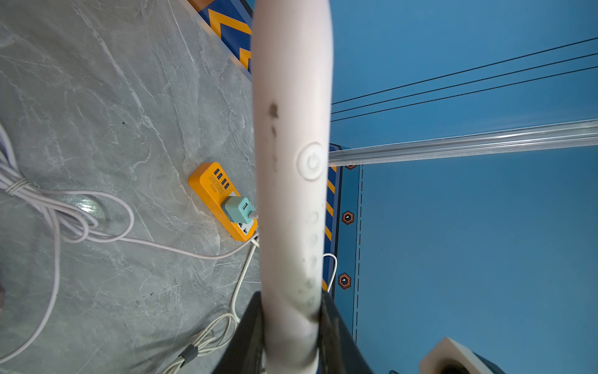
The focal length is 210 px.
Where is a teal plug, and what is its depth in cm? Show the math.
Location: (237, 207)
Endpoints: (236, 222), (239, 196)
Size in pixels = √((239 - 236)² + (222 - 196)²) = 26 px
Physical size ≈ 4.4 cm
Distance = focal length · physical size / size in pixels = 210 · 4.4 / 26 = 35.5 cm
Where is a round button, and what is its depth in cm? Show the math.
Location: (310, 161)
Endpoints: (310, 180), (311, 143)
Size in pixels = √((311 - 310)² + (180 - 143)²) = 37 px
Physical size ≈ 1.0 cm
Distance = focal length · physical size / size in pixels = 210 · 1.0 / 37 = 5.7 cm
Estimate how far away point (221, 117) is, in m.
0.407
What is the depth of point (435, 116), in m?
0.566
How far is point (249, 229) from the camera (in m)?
0.420
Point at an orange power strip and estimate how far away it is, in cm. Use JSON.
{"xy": [210, 183], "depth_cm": 34.5}
